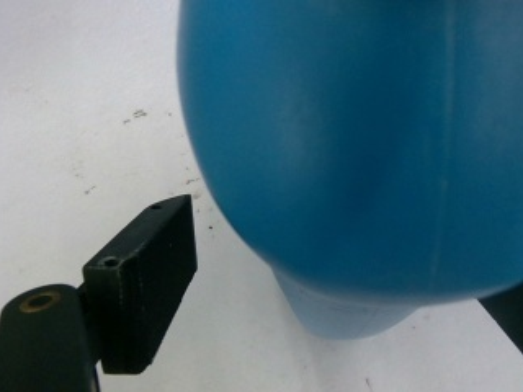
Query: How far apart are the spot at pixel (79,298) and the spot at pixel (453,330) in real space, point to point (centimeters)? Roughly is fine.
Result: 17 centimeters
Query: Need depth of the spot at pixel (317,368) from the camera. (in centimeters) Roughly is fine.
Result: 17 centimeters
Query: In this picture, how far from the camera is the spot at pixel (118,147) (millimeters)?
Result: 234 millimeters
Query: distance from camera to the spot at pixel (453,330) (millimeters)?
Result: 165 millimeters
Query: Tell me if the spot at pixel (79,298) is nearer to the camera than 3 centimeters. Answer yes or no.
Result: No
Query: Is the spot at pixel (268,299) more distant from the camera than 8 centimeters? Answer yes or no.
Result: Yes
